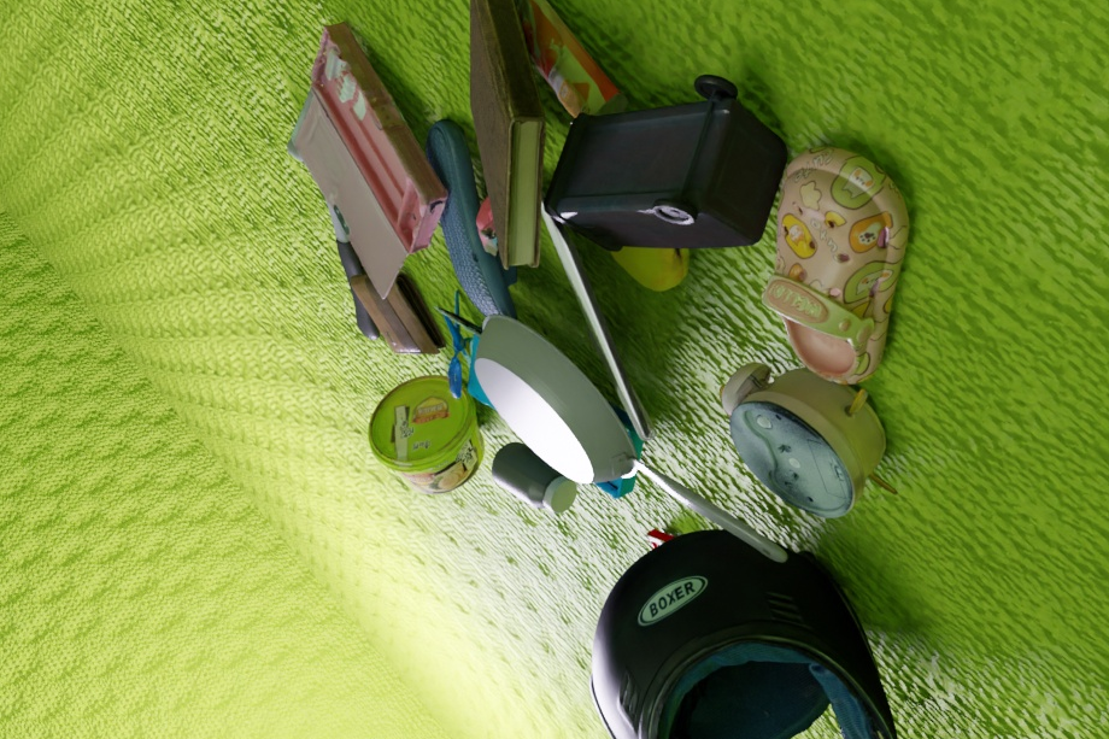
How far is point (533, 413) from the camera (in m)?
1.136
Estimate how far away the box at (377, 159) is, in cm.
113.9
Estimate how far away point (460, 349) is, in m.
1.270
